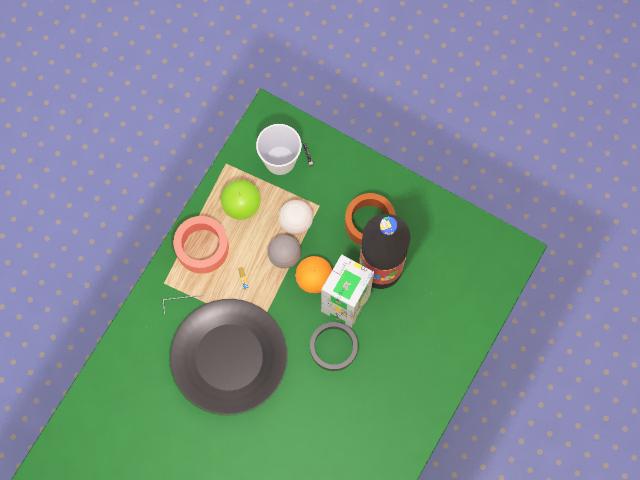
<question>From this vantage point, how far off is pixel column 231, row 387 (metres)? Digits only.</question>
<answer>2.55</answer>
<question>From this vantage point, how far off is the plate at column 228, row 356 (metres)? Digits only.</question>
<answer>2.56</answer>
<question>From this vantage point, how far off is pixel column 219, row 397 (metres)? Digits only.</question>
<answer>2.54</answer>
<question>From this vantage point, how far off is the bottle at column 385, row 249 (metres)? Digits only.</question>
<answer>2.36</answer>
